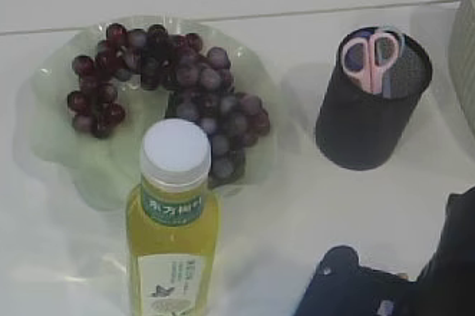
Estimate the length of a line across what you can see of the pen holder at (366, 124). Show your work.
True size ≈ 7.5 cm
Edges: (327, 87), (411, 112)
Size in pixels = √((411 - 327)² + (112 - 87)²) = 88 px
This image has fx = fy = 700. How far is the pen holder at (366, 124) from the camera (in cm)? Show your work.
Distance from the camera = focal length · true size / size in pixels = 700 · 7.5 / 88 = 59.7 cm
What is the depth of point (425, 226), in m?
0.64
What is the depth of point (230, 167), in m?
0.59
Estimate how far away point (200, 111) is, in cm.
58.3
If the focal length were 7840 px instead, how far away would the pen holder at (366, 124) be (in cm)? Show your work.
Distance from the camera = focal length · true size / size in pixels = 7840 · 7.5 / 88 = 668.2 cm
